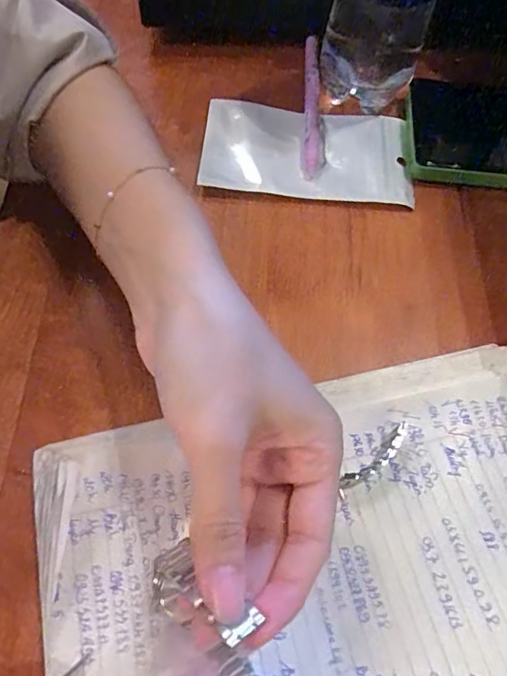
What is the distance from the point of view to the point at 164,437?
9.48 inches

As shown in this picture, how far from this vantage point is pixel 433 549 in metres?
0.218

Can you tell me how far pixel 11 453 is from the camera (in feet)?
0.787

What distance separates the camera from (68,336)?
0.272m

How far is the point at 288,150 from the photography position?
0.334m

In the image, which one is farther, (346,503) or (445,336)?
(445,336)

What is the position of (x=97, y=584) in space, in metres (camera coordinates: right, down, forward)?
(-0.065, 0.103, 0.210)

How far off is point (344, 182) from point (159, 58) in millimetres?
178

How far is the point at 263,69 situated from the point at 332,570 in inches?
13.16

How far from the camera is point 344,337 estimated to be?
0.901ft

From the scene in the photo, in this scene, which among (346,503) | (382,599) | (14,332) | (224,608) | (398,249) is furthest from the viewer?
(398,249)

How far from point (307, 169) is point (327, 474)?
219 mm

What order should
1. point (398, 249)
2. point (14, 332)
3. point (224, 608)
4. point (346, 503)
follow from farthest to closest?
point (398, 249) > point (14, 332) > point (346, 503) > point (224, 608)

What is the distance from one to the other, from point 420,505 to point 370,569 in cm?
3.8

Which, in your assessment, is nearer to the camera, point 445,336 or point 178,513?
point 178,513

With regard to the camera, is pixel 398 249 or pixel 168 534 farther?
pixel 398 249

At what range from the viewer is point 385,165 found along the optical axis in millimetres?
329

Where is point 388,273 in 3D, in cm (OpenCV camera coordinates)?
(7.9, -3.8, 29.6)

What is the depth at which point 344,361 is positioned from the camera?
26.8 cm

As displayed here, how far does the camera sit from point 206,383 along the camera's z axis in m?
0.161

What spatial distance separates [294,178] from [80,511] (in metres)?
0.228

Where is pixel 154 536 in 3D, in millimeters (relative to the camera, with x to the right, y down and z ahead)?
(-43, 87, 220)

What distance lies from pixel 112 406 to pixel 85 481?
0.147 ft
